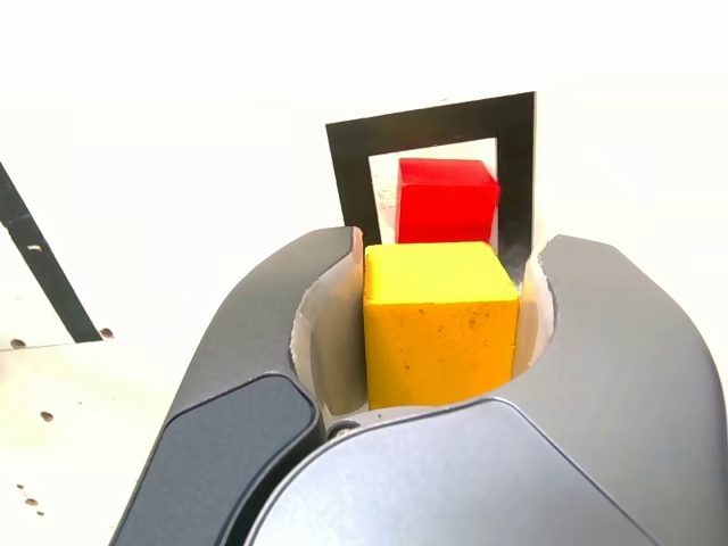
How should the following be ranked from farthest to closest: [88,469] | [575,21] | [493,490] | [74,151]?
[88,469]
[74,151]
[575,21]
[493,490]

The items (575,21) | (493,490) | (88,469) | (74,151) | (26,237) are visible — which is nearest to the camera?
(493,490)

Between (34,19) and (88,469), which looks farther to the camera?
(88,469)

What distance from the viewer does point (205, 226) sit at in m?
0.242

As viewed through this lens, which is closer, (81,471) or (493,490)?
(493,490)

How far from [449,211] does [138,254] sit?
0.177 metres

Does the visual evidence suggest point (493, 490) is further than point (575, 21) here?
No

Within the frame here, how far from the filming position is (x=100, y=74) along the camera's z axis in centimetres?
20.6

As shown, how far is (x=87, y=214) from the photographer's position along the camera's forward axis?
0.791ft

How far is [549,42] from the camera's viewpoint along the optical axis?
0.626 feet

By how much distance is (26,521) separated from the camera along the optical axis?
0.391 metres

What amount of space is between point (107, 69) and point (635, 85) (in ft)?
0.792

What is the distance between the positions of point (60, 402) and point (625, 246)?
0.380 metres

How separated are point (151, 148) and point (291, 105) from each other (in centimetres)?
7.5

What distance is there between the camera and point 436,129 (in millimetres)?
211

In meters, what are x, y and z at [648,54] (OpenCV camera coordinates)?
(0.125, -0.095, 0.191)

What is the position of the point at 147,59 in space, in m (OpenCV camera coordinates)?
(-0.098, -0.098, 0.202)

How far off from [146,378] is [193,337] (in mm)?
54

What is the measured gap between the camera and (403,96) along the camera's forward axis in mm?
204

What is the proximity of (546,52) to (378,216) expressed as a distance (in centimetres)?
10.7

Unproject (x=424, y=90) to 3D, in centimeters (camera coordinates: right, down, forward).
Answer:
(3.0, -8.4, 20.3)

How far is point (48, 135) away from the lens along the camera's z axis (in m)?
0.221

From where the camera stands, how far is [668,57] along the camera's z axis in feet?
0.628
